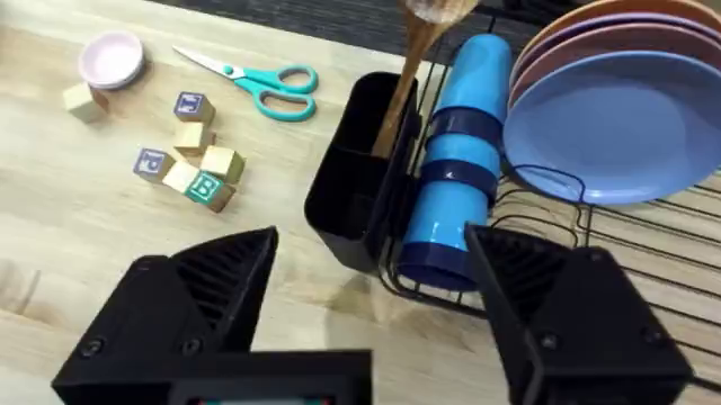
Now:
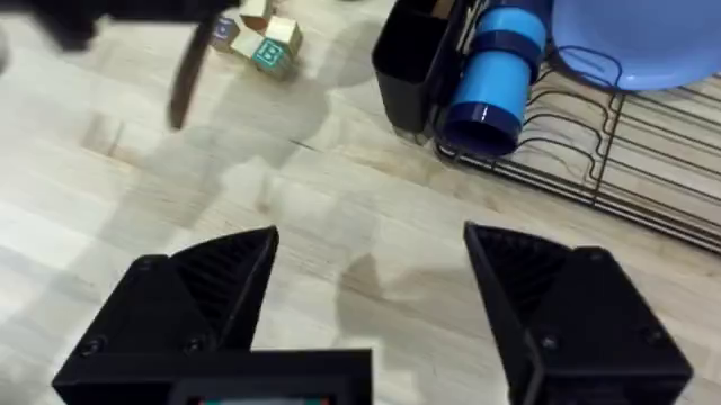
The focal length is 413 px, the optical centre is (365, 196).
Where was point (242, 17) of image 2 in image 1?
[177, 148]
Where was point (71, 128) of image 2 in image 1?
out of view
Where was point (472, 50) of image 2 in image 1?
[423, 177]
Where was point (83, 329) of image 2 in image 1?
out of view
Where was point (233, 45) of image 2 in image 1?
[165, 180]
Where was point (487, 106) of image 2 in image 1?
[442, 246]
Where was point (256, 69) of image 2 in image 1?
[191, 201]
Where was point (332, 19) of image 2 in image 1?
[276, 142]
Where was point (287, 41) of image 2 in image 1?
[225, 172]
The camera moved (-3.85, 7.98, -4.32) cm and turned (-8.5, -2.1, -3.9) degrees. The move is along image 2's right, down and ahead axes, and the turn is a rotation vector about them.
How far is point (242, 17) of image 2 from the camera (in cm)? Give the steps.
Same point in image 1: (177, 148)
Lens distortion: small
Without the rotation = (177, 148) rotated by (8.5, 2.1, 3.9) degrees = (195, 73)
Parallax in y = 73 - 17 = 56 px
Pixels from centre = 73 - 196 = -123 px
Depth = (focal length * move down - pixels from centre * move ahead) / parallax = (413 * 7.98 - (-123) * (-4.32)) / 56 = (3295.74 - 531.36) / 56 = 2764.38 / 56 = 49.4 cm
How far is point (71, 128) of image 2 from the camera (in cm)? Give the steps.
Same point in image 1: out of view, so can't triangulate
Estimated depth: about 49.6 cm
